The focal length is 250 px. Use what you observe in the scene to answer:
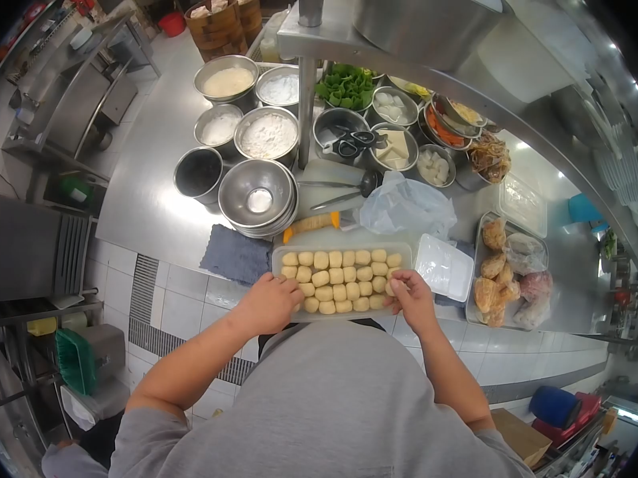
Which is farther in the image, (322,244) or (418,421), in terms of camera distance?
(322,244)

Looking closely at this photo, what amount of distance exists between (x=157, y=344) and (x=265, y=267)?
120.4 centimetres

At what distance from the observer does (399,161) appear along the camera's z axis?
53.8 centimetres

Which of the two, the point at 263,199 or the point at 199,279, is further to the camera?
the point at 199,279

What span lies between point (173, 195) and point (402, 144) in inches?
24.00

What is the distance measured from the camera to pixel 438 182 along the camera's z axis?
1.848 feet

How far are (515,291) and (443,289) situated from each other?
257mm

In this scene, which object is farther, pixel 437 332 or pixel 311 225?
pixel 311 225

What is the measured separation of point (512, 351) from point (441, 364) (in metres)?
1.298

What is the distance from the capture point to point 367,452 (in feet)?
0.546

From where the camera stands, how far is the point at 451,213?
1.846ft

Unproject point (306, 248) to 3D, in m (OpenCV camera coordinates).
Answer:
(-0.026, 0.021, 0.518)

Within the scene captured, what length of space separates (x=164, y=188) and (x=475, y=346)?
176.6 centimetres

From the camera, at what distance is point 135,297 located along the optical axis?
1183mm

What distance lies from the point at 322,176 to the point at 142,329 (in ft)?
4.779

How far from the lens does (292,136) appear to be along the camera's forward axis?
0.553 meters

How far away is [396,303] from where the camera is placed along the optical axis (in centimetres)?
48.8

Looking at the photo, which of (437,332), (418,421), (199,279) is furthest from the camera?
(199,279)

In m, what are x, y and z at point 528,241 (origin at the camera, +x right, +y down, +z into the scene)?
(0.608, -0.004, 0.515)

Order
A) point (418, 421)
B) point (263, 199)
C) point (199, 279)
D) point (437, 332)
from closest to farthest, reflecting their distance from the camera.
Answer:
point (418, 421) < point (437, 332) < point (263, 199) < point (199, 279)

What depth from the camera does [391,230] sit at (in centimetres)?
55.3

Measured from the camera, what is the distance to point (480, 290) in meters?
0.551

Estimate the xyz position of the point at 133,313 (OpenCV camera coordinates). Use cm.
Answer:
(-117.7, 45.7, 117.0)
